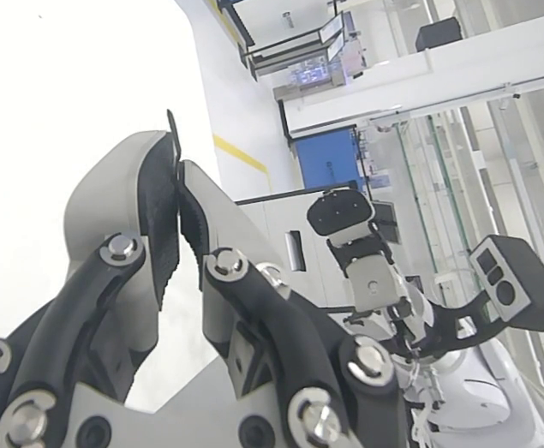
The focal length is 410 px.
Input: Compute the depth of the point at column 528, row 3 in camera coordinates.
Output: 16.3 ft
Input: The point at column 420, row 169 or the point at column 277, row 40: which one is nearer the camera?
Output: The point at column 277, row 40
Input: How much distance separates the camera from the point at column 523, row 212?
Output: 18.6 ft
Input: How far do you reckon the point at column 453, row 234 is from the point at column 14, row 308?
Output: 20.6 ft
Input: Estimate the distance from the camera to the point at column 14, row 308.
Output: 0.7 ft
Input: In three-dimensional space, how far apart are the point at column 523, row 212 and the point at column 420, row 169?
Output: 4.0 ft
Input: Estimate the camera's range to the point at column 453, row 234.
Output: 19.7 ft
